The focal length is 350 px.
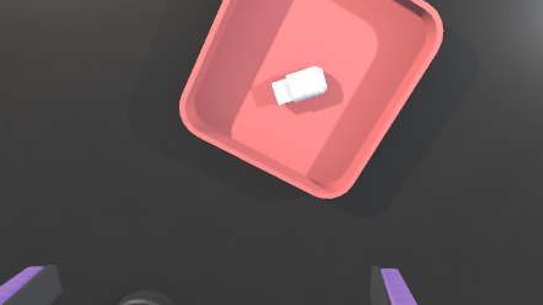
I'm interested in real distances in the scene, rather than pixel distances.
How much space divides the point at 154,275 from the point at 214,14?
330mm

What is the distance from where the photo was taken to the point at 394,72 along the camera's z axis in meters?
0.354

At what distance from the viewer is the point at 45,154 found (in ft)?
1.404

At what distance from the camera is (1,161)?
17.18 inches

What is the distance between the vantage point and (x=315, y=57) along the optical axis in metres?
0.359

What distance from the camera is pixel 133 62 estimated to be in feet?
1.264

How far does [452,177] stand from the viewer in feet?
1.258

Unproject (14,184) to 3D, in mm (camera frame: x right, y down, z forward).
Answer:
(-303, 38, 444)

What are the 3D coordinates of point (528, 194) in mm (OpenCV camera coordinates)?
(305, 50, 379)

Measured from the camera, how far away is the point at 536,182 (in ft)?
1.228

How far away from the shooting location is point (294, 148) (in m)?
0.391
